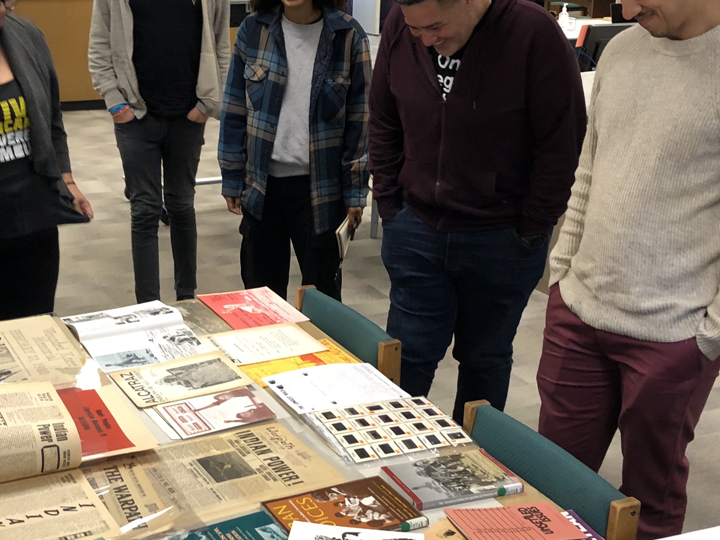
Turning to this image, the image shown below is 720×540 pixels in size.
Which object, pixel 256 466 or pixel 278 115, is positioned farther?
pixel 278 115

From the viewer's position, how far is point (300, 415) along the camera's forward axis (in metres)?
1.91

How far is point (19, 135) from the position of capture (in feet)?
8.38

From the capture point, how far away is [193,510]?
157 cm

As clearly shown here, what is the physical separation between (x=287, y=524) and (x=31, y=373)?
743mm

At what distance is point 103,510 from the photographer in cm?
155

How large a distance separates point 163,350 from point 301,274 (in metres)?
1.65

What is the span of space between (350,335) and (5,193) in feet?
3.13

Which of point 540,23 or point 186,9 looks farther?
point 186,9

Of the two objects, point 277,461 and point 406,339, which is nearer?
point 277,461

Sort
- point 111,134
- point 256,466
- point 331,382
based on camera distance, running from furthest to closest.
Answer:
point 111,134, point 331,382, point 256,466

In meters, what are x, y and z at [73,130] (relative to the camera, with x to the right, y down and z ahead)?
(-2.20, -1.07, 7.67)

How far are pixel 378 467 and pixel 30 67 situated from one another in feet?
4.89

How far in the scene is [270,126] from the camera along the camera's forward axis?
125 inches

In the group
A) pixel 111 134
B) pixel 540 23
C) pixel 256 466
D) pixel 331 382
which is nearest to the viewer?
pixel 256 466

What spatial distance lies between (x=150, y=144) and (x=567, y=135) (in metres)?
1.85

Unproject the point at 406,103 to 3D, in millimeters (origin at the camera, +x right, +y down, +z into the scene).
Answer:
(118, -433, 2665)

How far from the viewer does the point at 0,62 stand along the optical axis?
2.54 metres

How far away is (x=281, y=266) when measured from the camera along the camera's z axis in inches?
137

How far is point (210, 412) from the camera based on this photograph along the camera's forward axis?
1891 millimetres

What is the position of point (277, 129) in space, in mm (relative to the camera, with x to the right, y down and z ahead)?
(-261, -441, 3187)

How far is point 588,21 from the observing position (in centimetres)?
641

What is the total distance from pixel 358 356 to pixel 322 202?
102 cm
